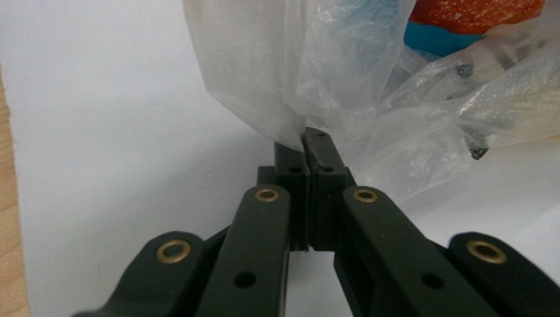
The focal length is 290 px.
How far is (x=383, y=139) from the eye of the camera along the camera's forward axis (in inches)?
4.71

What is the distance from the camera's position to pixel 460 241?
62mm

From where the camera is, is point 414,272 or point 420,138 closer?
point 414,272

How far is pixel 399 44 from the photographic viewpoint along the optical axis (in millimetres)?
136

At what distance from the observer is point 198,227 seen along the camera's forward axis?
10.4 centimetres

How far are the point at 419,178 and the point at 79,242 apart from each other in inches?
5.04

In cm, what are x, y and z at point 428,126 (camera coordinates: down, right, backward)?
(-1.4, 6.4, -12.3)

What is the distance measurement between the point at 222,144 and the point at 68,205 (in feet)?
0.191

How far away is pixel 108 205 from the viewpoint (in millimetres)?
102

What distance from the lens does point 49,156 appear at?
4.25 inches

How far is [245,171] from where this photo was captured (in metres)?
0.103

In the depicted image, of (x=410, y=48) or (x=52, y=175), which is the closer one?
(x=52, y=175)

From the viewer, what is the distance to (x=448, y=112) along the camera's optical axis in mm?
126

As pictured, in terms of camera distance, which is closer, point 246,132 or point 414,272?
point 414,272

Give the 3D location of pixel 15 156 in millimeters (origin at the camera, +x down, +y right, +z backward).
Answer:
(-1, -99, -107)

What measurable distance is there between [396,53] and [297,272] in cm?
10.8

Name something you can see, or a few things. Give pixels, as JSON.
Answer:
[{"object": "crinkled clear plastic bag", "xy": [369, 93]}]

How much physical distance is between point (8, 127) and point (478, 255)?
0.523 ft
